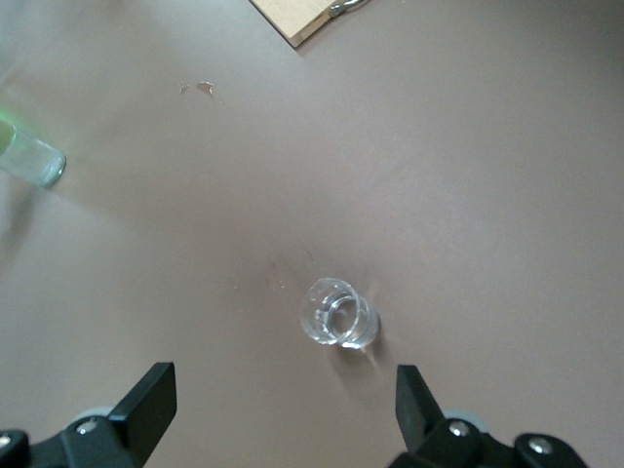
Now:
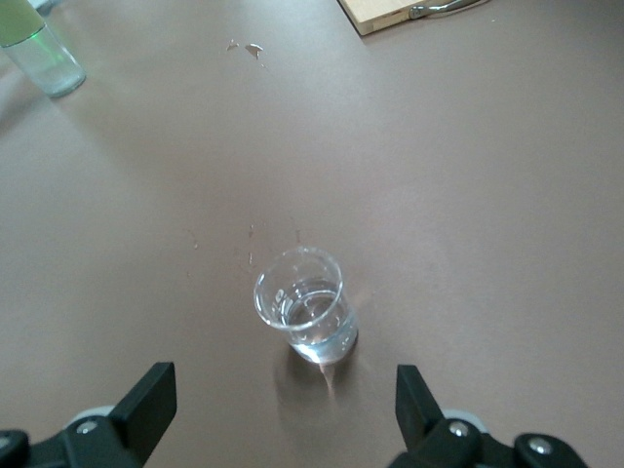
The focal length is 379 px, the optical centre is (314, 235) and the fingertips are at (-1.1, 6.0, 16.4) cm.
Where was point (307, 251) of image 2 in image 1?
[328, 279]
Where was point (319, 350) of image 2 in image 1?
[358, 341]
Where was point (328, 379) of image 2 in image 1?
[369, 356]
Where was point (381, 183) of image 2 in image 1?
[358, 191]
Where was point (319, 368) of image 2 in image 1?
[361, 350]
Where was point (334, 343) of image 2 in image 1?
[366, 332]
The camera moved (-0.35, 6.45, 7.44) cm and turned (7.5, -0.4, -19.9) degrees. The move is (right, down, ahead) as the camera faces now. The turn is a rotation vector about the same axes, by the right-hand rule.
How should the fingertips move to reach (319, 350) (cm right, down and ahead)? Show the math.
In image 1: (358, 341)
Lens distortion: small
Corrected for the turn = (358, 341) rotated by (-7.5, 0.4, 19.9) degrees = (313, 406)
Parallax in y = 406 - 350 = 56 px
Pixels from centre = 406 - 235 = 171 px
Depth = (focal length * move down - pixels from centre * move ahead) / parallax = (379 * 6.45 - 171 * 7.44) / 56 = (2444.55 - 1272.24) / 56 = 1172.31 / 56 = 20.9 cm
Right of the camera = (x - centre x) * depth / focal length = (319 - 314) * 20.9 / 379 = 0.3 cm
Down from the camera = (y - centre y) * depth / focal length = (350 - 235) * 20.9 / 379 = 6.3 cm
From the fingertips = (right, down, depth) - fingertips = (0.3, 6.3, 20.9) - (-1.1, 6.0, 16.4) = (1.4, 0.3, 4.5) cm
Between the fingers? no
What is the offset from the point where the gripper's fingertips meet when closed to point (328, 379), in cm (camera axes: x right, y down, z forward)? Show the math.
In image 1: (369, 356)
Lens distortion: small
Corrected for the turn = (369, 356) rotated by (-7.5, 0.4, 19.9) degrees = (319, 425)
Parallax in y = 425 - 379 = 46 px
Pixels from centre = 425 - 235 = 190 px
Depth = (focal length * move down - pixels from centre * move ahead) / parallax = (379 * 6.45 - 190 * 7.44) / 46 = (2444.55 - 1413.6) / 46 = 1030.95 / 46 = 22.4 cm
Right of the camera = (x - centre x) * depth / focal length = (328 - 314) * 22.4 / 379 = 0.8 cm
Down from the camera = (y - centre y) * depth / focal length = (379 - 235) * 22.4 / 379 = 8.5 cm
From the fingertips = (right, down, depth) - fingertips = (0.8, 8.5, 22.4) - (-1.1, 6.0, 16.4) = (1.9, 2.5, 6.0) cm
Between the fingers? no
